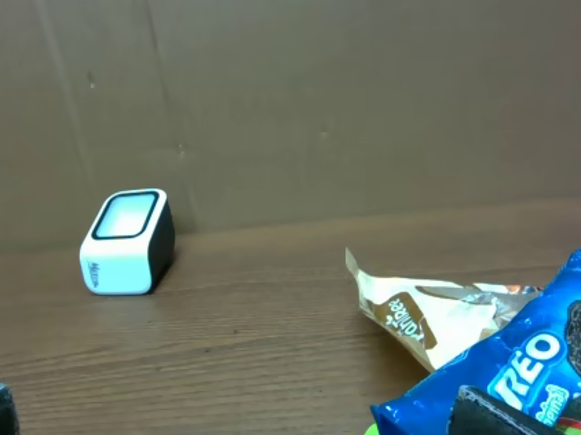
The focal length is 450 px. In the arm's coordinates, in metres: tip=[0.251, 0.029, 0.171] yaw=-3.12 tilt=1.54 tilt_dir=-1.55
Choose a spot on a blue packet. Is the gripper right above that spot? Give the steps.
Blue packet: at (574, 329)
Where the gripper would land: below the picture
Error right in the picture ≈ 0.164 m
Error up in the picture ≈ 0.115 m
Picture right, in the arm's axes = (cos(yaw), sin(yaw)) = (cos(-3.12), sin(-3.12)) = (-1.000, -0.022)
Picture up, in the arm's axes = (-sin(yaw), cos(yaw)) = (0.022, -1.000)
Move = error right × picture right + error up × picture up = 0.164 × (-1.000, -0.022) + 0.115 × (0.022, -1.000) = (-0.161, -0.119) m
Goal = tip + move = (0.251, 0.029) + (-0.161, -0.119) = (0.090, -0.090) m
Length of the move = √((-0.161)² + (-0.119)²) = 0.200 m
Lined up (within 0.02 m)? 0.200 ≥ 0.02, so no
